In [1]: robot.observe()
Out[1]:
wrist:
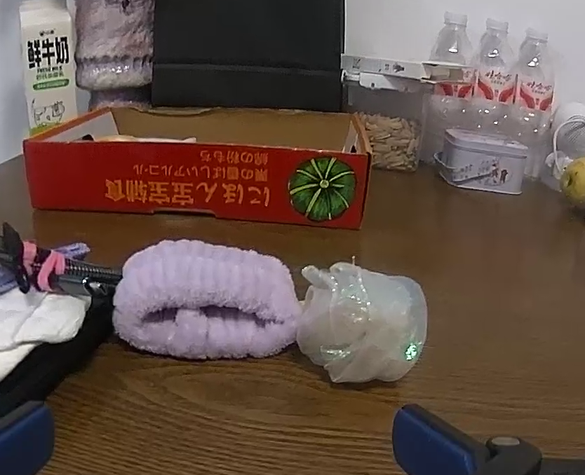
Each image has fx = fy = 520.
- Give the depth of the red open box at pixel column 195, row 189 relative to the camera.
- ~18.1 inches
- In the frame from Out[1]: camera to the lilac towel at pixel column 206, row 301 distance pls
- ~10.6 inches
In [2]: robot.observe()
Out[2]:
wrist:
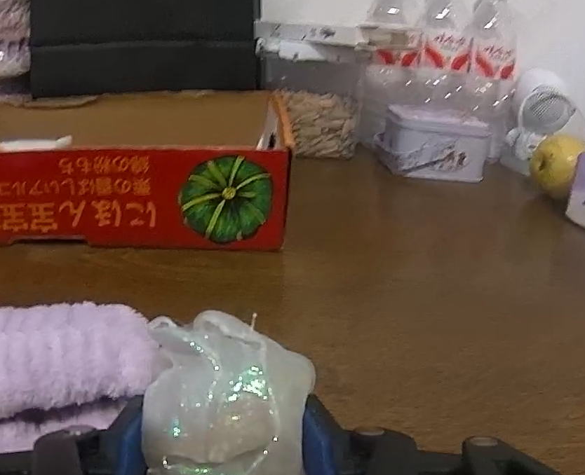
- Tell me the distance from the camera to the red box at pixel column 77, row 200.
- ~12.5 inches
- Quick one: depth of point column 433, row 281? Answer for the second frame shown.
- ~12.9 inches
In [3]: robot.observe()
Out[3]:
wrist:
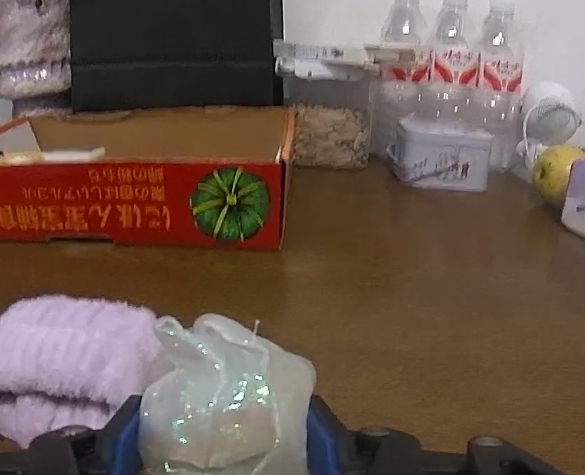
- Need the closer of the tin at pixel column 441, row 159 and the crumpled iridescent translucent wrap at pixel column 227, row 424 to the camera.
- the crumpled iridescent translucent wrap
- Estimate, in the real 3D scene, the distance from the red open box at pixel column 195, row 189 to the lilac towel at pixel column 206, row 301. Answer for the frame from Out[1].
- ~8.3 inches
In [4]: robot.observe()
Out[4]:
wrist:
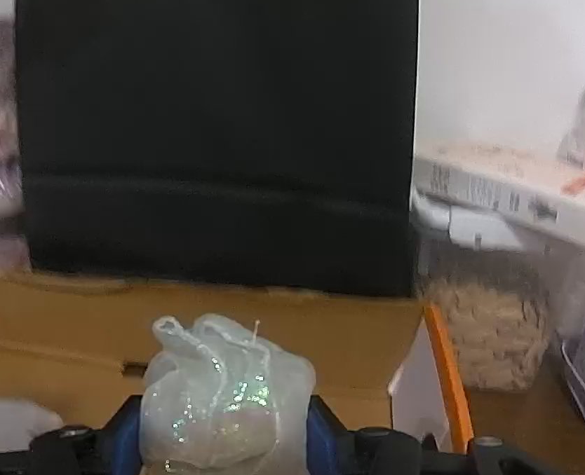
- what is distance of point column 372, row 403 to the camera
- ~12.2 inches
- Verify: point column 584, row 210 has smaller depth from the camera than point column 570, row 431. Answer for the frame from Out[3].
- no
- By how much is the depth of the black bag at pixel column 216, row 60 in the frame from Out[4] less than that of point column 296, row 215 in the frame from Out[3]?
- 7.7 inches
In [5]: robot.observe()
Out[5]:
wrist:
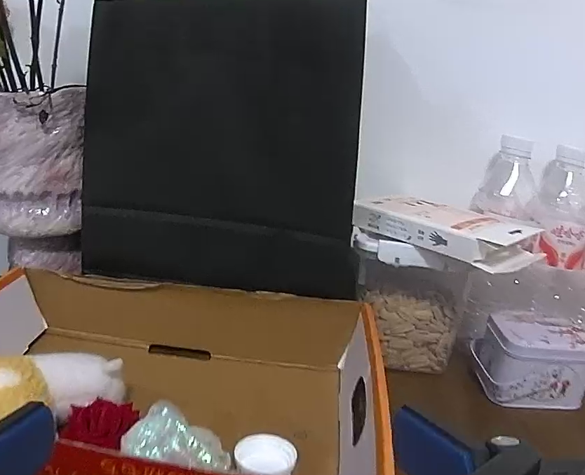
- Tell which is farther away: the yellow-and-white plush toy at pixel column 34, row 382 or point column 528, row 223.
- point column 528, row 223
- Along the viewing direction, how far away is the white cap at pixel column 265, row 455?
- ~12.5 inches
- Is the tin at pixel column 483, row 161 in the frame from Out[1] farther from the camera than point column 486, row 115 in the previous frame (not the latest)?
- yes
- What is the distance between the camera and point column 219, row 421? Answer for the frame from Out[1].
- ~9.1 inches
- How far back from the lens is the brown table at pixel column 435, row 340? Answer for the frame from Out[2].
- ~10.5 inches
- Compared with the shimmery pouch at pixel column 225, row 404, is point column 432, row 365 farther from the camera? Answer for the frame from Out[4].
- yes
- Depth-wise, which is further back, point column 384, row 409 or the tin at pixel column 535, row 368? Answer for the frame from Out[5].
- the tin at pixel column 535, row 368
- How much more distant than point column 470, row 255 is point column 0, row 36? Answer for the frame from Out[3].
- ~5.8 inches
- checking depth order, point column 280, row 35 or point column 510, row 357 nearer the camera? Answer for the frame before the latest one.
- point column 280, row 35
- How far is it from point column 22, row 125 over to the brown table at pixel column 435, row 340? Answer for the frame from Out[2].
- ~18.7 inches
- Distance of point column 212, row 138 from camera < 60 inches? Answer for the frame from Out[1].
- yes
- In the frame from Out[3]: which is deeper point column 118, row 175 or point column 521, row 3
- point column 521, row 3
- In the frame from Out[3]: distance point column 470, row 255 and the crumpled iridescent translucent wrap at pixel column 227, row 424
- ~13.1 inches
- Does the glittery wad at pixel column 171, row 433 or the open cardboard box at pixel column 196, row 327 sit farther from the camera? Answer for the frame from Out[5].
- the open cardboard box
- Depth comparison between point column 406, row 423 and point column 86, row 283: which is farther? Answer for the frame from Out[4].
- point column 86, row 283
